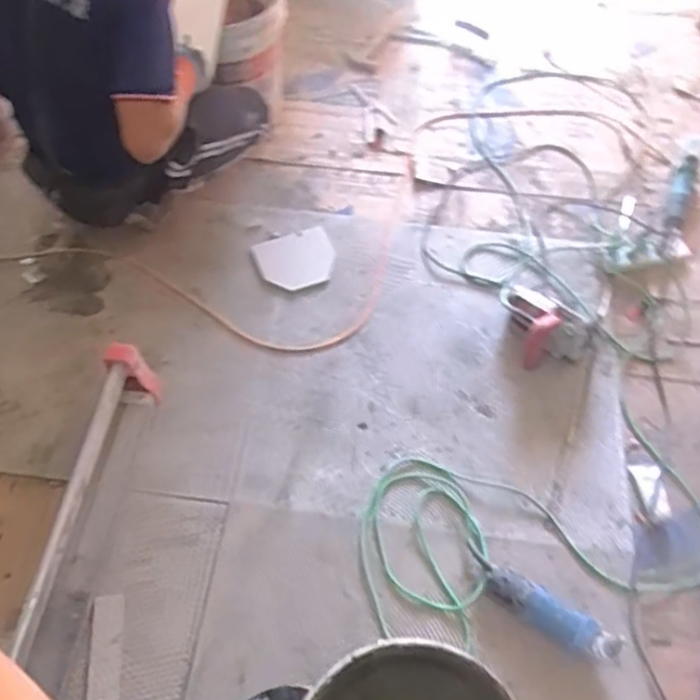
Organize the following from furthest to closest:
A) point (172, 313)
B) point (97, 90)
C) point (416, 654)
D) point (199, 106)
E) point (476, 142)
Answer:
point (476, 142) > point (172, 313) > point (199, 106) > point (97, 90) > point (416, 654)

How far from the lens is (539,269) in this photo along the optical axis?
61.77 inches

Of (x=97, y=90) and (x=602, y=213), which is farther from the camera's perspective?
(x=602, y=213)

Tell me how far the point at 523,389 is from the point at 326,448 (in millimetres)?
424

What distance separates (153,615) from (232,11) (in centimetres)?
130.3

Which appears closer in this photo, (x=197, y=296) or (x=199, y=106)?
(x=199, y=106)

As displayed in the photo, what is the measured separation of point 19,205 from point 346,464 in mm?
928

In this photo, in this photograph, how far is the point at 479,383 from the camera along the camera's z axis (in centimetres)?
146.2

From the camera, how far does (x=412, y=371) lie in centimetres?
147.2

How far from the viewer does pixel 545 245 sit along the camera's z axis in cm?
161.9

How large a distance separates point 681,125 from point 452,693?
1.497 m

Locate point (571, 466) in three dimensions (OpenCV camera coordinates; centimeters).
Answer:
(43.3, 22.8, 136.9)

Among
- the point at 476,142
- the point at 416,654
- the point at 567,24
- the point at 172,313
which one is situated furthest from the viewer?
the point at 567,24

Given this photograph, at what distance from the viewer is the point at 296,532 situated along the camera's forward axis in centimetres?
130.5

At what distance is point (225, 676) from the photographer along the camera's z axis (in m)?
1.188

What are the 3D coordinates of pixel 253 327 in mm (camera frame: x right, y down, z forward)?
(-205, -49, 1496)

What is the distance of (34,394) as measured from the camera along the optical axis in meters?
1.391

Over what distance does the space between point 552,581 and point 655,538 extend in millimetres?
208

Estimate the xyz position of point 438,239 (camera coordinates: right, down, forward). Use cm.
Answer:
(20.8, -26.0, 164.2)

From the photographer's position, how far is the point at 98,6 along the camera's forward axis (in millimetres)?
1033

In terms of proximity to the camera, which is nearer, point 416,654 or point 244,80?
point 416,654

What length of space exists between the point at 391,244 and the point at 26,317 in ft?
2.681

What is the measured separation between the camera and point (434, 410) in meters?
1.427
